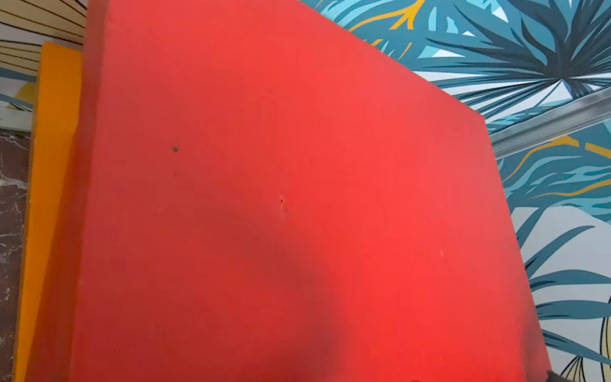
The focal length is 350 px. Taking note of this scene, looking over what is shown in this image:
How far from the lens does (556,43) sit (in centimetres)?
45.8

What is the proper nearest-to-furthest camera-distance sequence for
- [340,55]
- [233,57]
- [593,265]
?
[233,57] < [340,55] < [593,265]

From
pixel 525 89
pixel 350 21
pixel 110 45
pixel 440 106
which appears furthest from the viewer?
pixel 525 89

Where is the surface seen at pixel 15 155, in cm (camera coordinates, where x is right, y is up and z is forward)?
(-26.8, 3.2, 28.1)

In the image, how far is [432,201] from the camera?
0.676 feet

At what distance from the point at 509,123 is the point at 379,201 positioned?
1.854ft

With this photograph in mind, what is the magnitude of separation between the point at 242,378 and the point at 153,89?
9.1 cm

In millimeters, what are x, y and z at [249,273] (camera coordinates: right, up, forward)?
(-19, -26, 119)

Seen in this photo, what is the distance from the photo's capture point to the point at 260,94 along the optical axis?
0.14 m

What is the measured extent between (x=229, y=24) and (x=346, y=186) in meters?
0.08

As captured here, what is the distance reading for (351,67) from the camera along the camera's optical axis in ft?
0.62

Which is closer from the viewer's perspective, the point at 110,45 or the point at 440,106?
the point at 110,45

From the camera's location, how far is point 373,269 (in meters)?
0.16

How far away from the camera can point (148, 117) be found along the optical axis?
106mm

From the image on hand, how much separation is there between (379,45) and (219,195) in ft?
1.02

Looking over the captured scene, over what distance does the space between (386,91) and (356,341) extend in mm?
122

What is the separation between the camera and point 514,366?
0.22 metres

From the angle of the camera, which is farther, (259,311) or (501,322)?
(501,322)

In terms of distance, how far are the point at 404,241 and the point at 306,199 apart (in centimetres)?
6.0

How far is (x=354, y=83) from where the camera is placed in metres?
0.19

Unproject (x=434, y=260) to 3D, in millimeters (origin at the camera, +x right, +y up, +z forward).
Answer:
(60, -32, 191)

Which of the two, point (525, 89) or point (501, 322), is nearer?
point (501, 322)

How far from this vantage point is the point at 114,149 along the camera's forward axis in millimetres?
97
